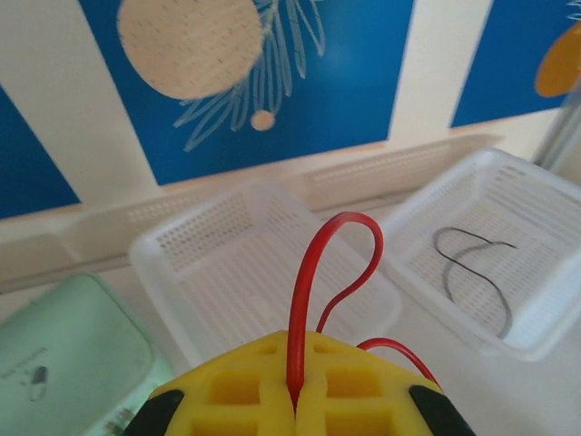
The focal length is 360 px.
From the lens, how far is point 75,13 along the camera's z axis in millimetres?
395

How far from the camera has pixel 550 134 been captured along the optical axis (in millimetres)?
755

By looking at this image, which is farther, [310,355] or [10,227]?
[10,227]

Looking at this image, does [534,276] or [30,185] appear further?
[534,276]

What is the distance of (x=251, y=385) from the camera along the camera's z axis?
72 mm

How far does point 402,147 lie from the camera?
0.680m

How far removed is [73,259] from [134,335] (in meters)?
0.295

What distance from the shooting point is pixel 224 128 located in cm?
55.2

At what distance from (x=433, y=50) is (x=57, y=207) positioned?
2.115 ft

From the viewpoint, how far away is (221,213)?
62.3 centimetres

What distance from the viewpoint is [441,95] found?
614 millimetres

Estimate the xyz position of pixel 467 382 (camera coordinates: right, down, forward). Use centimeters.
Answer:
(24.6, 23.0, 49.2)

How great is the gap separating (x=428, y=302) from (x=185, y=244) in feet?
1.308

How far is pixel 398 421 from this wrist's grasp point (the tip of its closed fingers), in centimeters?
4.1

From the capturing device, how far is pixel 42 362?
445 mm

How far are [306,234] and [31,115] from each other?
41.6 cm

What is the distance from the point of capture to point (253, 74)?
50.1cm

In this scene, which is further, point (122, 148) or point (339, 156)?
point (339, 156)

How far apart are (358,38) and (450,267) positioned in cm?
39.8

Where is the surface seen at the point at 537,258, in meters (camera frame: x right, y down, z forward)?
(0.429, 0.071, 0.614)

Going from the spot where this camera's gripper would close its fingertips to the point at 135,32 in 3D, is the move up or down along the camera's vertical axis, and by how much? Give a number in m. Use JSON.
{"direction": "up", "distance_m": 0.257}

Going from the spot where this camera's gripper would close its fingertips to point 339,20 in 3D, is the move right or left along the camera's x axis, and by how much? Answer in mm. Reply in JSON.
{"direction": "right", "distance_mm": 63}

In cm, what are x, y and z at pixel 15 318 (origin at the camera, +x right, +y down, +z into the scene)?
(-37.6, 13.8, 48.3)

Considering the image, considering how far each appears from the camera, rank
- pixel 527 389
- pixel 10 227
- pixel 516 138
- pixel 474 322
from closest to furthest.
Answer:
pixel 474 322 → pixel 527 389 → pixel 10 227 → pixel 516 138

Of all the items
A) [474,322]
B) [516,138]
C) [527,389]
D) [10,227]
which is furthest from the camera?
[516,138]

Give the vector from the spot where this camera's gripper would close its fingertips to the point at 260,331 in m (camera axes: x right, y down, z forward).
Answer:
(-0.049, 0.139, 0.453)

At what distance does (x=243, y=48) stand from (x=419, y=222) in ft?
1.310
